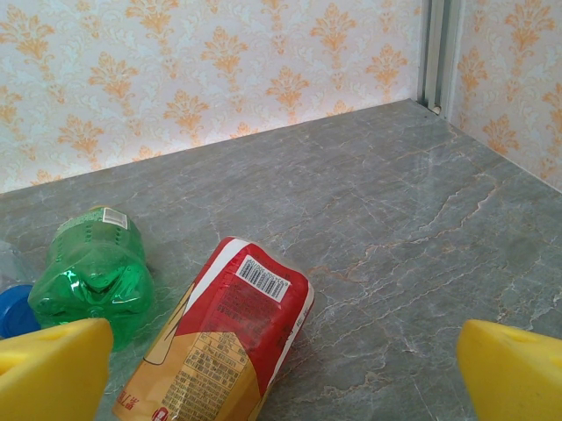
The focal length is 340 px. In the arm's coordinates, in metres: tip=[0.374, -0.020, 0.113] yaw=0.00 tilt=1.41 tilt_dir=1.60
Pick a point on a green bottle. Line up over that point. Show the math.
Green bottle: at (97, 276)
Going straight down, the gripper lands: below the image
Gap right in the image ~ -0.105 m
Gap up in the image ~ 0.068 m
Image right, in the arm's axes = (cos(yaw), sin(yaw)) = (cos(0.00), sin(0.00)) = (1.000, 0.000)
Image up, in the arm's axes = (-sin(yaw), cos(yaw)) = (0.000, 1.000)
Move = gap right * image right + gap up * image up = -0.105 * (1.000, 0.000) + 0.068 * (0.000, 1.000) = (-0.105, 0.068) m
Target = tip + move = (0.374, -0.020) + (-0.105, 0.068) = (0.269, 0.048) m
Distance to move = sqrt((-0.105)**2 + 0.068**2) = 0.125 m
Lined up already (within 0.02 m)? 0.125 >= 0.02, so no
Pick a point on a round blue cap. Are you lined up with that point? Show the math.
Round blue cap: at (18, 320)
Going straight down, the gripper lands: below the image
Gap right in the image ~ -0.175 m
Gap up in the image ~ 0.073 m
Image right, in the arm's axes = (cos(yaw), sin(yaw)) = (cos(0.00), sin(0.00)) = (1.000, 0.000)
Image up, in the arm's axes = (-sin(yaw), cos(yaw)) = (0.000, 1.000)
Move = gap right * image right + gap up * image up = -0.175 * (1.000, 0.000) + 0.073 * (0.000, 1.000) = (-0.175, 0.073) m
Target = tip + move = (0.374, -0.020) + (-0.175, 0.073) = (0.199, 0.053) m
Distance to move = sqrt((-0.175)**2 + 0.073**2) = 0.190 m
Lined up (within 0.02 m)? 0.190 >= 0.02, so no
